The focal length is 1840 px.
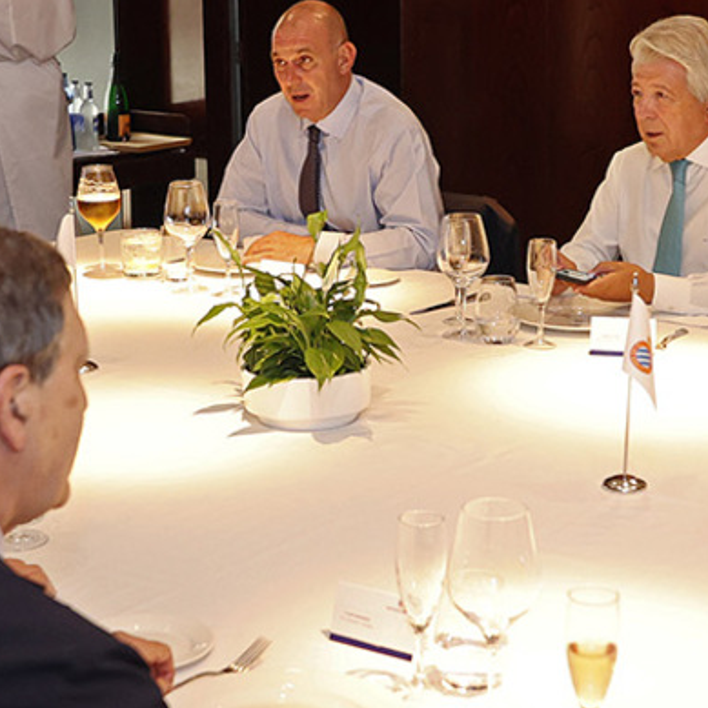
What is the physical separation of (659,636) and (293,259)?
7.52ft

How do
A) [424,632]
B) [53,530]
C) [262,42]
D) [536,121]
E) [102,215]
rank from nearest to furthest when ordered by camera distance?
[424,632] < [53,530] < [102,215] < [536,121] < [262,42]

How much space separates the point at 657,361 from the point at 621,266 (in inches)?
23.2

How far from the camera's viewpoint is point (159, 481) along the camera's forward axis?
9.11 ft

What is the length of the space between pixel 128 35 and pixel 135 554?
636 centimetres

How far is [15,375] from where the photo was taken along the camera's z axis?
5.34 ft

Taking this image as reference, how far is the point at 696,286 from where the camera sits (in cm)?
399

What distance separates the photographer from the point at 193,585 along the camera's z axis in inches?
92.0

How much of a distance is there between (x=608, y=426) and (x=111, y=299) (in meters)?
1.51

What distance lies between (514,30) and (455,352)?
3.55 meters

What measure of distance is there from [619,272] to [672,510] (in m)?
1.45

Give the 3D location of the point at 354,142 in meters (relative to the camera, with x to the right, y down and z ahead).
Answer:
(0.00, -0.56, 4.93)

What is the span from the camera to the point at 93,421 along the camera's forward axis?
311 cm

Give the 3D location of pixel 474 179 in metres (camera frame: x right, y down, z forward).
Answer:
(0.47, -0.68, 7.18)

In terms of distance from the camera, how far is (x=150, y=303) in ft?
13.5

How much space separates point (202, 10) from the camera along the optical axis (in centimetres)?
858

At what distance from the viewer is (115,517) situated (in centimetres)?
261

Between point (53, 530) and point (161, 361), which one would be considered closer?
point (53, 530)

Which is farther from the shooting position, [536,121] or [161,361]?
[536,121]

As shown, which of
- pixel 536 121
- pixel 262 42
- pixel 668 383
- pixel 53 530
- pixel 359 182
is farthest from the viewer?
pixel 262 42

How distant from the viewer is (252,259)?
4368 millimetres

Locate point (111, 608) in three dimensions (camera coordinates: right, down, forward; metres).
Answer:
(-0.30, 0.31, 2.26)

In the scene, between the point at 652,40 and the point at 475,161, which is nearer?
the point at 652,40
